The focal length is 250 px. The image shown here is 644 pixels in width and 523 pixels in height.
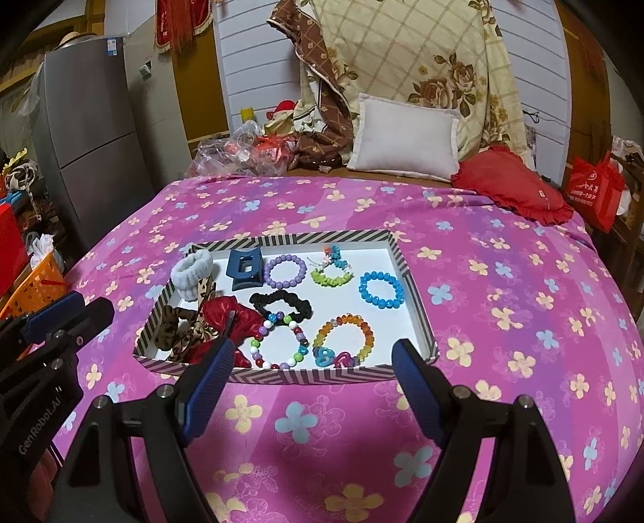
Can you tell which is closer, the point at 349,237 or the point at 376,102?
the point at 349,237

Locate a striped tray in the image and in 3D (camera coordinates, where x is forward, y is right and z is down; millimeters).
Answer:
[419, 306], at (252, 120, 34)

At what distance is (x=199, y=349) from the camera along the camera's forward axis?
0.24 meters

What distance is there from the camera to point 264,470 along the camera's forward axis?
16.3 cm

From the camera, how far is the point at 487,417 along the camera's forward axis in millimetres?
55

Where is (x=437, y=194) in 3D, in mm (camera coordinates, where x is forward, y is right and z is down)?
(522, 309, -197)

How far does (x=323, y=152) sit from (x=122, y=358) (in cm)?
83.8

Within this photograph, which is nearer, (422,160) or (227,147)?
(422,160)

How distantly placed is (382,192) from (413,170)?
30.2 centimetres

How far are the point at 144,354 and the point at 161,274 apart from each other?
19.8 cm

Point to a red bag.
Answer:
(596, 189)

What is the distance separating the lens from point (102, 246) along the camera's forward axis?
0.55 meters

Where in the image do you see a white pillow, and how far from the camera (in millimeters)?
[403,139], 740 millimeters

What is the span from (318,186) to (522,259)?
0.52 metres

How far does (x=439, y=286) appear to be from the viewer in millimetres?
312

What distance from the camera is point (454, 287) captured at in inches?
12.09

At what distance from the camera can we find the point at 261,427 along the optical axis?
7.73 inches

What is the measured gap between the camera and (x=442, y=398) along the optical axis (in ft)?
0.22

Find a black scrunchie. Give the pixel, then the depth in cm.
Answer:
(282, 304), 31.6 cm

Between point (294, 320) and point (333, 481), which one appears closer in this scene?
point (333, 481)

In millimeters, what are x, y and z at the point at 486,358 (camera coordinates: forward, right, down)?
(217, 200, 95)
